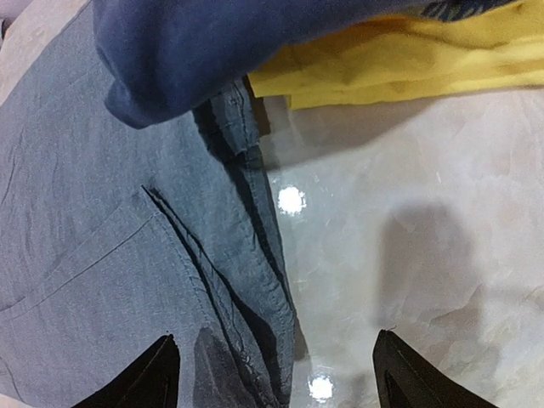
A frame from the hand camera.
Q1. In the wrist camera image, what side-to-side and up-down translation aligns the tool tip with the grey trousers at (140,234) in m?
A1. 0.069 to the left, 0.014 up

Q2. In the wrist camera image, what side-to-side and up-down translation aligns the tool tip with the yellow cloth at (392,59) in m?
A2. 0.045 to the right, 0.097 up

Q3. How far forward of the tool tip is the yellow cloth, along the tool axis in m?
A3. 0.048

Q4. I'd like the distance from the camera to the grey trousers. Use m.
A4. 0.139

